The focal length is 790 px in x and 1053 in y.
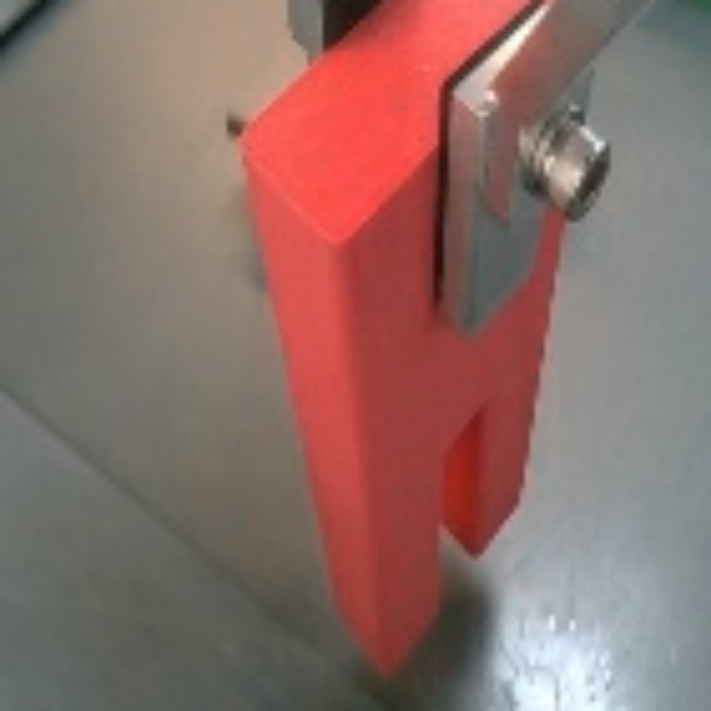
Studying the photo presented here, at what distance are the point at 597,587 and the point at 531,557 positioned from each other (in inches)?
0.95

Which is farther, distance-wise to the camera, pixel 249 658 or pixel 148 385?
pixel 148 385

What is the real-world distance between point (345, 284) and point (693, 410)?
0.739 ft

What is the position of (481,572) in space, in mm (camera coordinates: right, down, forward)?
(46, 59, 283)

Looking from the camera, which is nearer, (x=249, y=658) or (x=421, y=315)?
(x=421, y=315)

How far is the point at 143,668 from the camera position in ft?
0.753

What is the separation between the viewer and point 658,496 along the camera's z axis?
0.290 meters

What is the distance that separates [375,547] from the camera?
18.8cm

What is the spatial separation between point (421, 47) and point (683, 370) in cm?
22.3

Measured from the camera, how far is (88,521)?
0.906 ft

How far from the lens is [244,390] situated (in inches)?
12.91

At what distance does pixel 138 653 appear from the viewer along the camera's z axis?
23.4 centimetres

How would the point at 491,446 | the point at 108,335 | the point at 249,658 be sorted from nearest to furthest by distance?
the point at 491,446 < the point at 249,658 < the point at 108,335

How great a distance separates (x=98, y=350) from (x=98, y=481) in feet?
0.197

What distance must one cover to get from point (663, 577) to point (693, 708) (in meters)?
0.036

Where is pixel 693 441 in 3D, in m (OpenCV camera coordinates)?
(0.131, 0.025, 0.299)

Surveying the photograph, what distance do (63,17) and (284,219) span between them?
1.250 ft

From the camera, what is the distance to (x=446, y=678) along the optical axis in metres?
0.267

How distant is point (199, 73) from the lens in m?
0.420

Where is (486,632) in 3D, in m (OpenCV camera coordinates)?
(0.046, 0.073, 0.273)

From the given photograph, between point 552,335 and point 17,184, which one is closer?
point 552,335

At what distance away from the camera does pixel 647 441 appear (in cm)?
30.1

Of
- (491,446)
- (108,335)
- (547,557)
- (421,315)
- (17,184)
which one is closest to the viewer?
(421,315)
